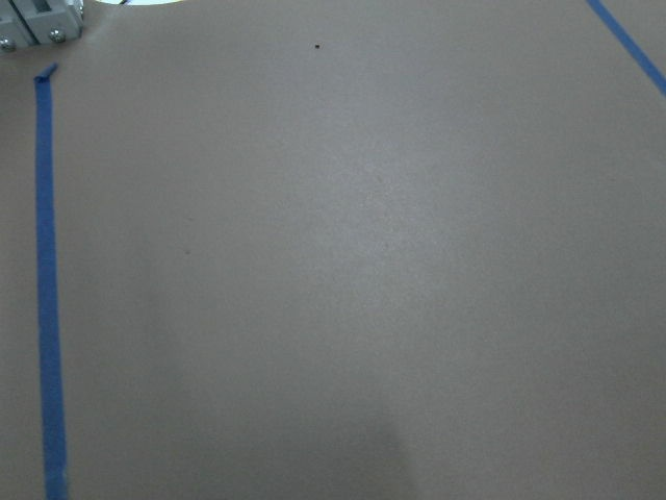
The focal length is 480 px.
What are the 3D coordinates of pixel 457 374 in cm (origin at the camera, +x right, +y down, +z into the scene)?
(6.0, 6.1, 23.4)

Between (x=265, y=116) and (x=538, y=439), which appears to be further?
(x=265, y=116)

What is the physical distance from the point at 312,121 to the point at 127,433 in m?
0.206

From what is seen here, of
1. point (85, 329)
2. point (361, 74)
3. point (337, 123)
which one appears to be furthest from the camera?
point (361, 74)

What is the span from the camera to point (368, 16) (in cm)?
35.9

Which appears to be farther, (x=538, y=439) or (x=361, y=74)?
(x=361, y=74)

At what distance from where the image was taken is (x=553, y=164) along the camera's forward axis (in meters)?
0.294

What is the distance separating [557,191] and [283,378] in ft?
0.626

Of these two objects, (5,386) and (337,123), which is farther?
(337,123)

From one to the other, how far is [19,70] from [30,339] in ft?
0.661

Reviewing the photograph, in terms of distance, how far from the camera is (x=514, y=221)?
0.902 feet

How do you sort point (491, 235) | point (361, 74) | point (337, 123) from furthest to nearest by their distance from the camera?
point (361, 74) → point (337, 123) → point (491, 235)

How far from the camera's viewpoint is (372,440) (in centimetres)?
22.0

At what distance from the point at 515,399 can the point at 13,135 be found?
0.333m

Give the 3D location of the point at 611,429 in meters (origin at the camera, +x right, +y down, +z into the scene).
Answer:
(0.128, 0.084, 0.222)

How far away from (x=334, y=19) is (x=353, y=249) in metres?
0.194

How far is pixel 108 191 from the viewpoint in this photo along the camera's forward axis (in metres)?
0.285

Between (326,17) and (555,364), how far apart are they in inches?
11.18

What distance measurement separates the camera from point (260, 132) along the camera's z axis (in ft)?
1.004

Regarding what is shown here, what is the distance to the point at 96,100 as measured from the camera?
31.9 cm

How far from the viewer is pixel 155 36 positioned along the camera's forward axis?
34.8 centimetres

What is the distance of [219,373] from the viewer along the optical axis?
23.4 cm

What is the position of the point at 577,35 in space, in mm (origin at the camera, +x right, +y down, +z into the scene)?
(176, -155, 349)
